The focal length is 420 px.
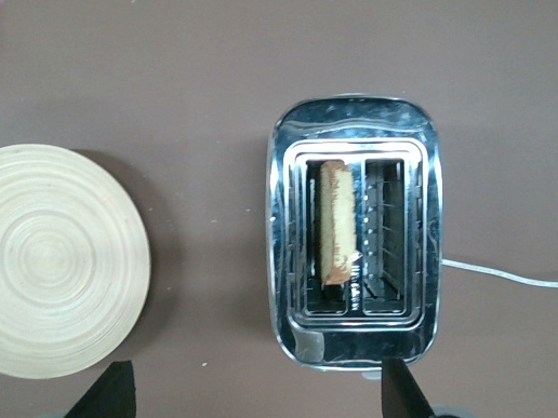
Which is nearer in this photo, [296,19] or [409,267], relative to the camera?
[409,267]

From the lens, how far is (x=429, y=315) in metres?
0.368

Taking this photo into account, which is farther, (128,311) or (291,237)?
(128,311)

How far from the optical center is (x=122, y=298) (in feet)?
1.812

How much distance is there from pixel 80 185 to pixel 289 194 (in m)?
0.321

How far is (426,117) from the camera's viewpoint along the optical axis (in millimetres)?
361

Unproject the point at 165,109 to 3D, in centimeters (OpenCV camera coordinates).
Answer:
(-14.8, -13.0, 55.2)

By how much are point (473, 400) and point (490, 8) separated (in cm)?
51.1

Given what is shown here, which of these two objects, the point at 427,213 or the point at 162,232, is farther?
the point at 162,232

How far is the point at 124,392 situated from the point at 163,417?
497 millimetres

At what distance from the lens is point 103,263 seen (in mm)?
555

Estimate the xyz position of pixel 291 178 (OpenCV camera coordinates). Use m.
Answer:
(0.011, -0.026, 0.369)

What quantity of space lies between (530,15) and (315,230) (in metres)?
0.414

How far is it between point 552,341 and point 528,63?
363 mm

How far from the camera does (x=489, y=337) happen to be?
1.775ft

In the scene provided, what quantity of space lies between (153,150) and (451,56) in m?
0.405

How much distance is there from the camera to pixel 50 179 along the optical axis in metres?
0.548

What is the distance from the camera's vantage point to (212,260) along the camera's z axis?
22.02 inches

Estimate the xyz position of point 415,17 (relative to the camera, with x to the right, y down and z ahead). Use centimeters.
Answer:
(17.4, -24.4, 53.0)

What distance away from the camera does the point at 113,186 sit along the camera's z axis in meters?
0.542

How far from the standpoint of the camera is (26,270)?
56.4 cm
